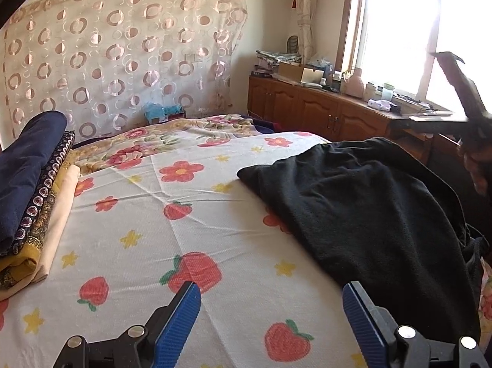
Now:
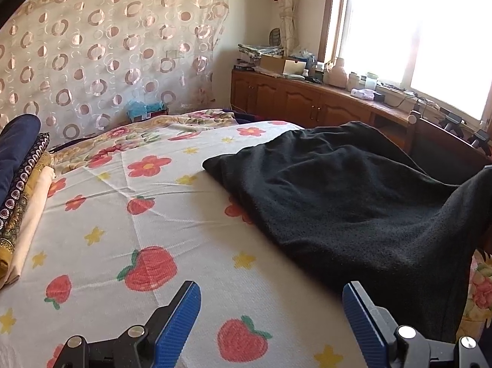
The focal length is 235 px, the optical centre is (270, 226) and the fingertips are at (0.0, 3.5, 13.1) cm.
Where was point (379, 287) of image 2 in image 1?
[403, 298]
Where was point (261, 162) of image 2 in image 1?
[294, 174]
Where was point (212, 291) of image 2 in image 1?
[258, 297]
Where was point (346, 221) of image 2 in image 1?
[376, 235]
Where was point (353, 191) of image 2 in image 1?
[380, 207]
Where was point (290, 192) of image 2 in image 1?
[323, 205]
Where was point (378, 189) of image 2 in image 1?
[403, 205]
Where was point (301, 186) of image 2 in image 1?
[333, 200]
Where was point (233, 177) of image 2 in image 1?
[271, 188]
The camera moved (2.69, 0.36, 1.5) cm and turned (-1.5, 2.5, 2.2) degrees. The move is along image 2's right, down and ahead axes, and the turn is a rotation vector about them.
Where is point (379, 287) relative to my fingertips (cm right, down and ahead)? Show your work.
In image 1: (403, 298)
Lens distortion: too large to triangulate
Depth by eye: about 15.8 cm
Right of the camera: about 8.1 cm
Down from the camera: about 4.5 cm
From the fingertips = (right, down, depth) - fingertips = (8.1, 4.5, 15.8) - (0.0, 3.5, 13.1) = (8.1, 1.0, 2.7) cm
Between the fingers? no
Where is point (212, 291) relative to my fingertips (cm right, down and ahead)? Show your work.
In image 1: (258, 297)
Lens distortion: small
With the camera's turn undone = (258, 297) rotated by (1.5, -2.5, -2.2) degrees = (250, 291)
Disparity in x = 250 - 212 = 38 px
Pixels from centre = 250 - 270 = -20 px
Depth = (focal length * move right - pixels from centre * move ahead) / disparity = (235 * 2.69 - (-20) * 1.5) / 38 = (632.15 - (-30)) / 38 = 662.15 / 38 = 17.4 cm
Right of the camera: about -4.5 cm
Down from the camera: about 5.1 cm
From the fingertips = (right, down, depth) - fingertips = (-4.5, 5.1, 17.4) - (0.0, 3.5, 13.1) = (-4.5, 1.6, 4.3) cm
Between the fingers? no
